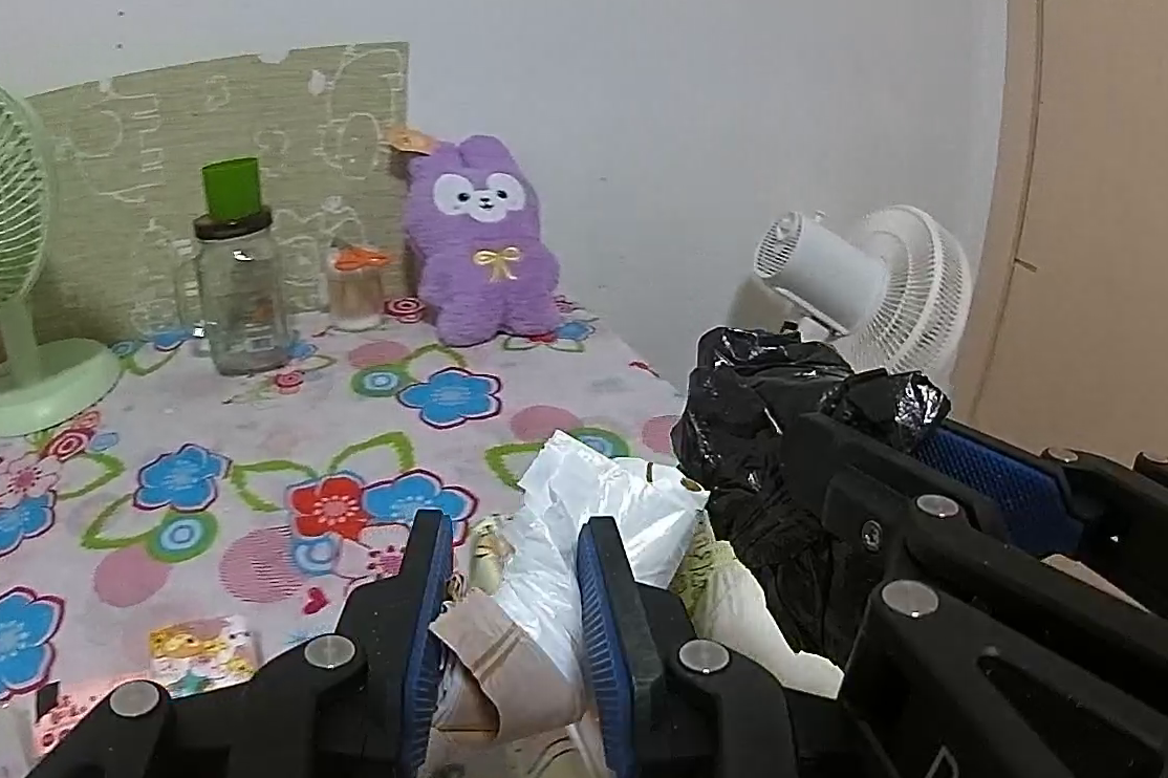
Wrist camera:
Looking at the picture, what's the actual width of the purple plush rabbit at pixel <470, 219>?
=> About 120 mm, judging by the image.
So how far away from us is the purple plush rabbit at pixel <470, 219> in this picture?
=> Its depth is about 596 mm.
